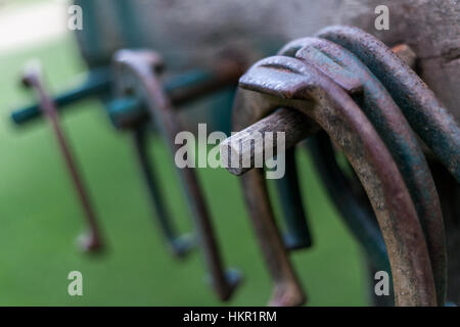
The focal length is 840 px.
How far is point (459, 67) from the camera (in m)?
0.422
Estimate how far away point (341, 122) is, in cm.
38.9
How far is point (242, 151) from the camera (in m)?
0.395
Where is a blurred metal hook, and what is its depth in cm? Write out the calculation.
Position in the image: (169, 126)
Edges: (132, 50), (230, 295)
Size in pixels = √((230 − 132)² + (295 − 50)²) = 264 px
True size ≈ 17.0 cm
Depth = focal length × true size ÷ size in pixels = 840 × 17.0 ÷ 264 = 54.1 cm
